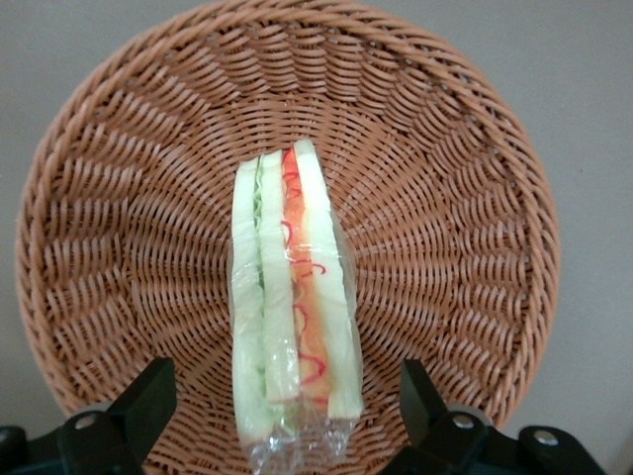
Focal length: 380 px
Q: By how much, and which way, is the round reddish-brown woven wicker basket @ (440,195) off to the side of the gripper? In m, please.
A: Right: 0.090 meters.
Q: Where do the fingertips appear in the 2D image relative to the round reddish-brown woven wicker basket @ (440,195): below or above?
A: Below.
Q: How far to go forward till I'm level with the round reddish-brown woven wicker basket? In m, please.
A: 0.092 meters.
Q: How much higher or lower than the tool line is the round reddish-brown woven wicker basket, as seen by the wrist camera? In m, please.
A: Up: 0.068 meters.
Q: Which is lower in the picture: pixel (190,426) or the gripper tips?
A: Pixel (190,426).
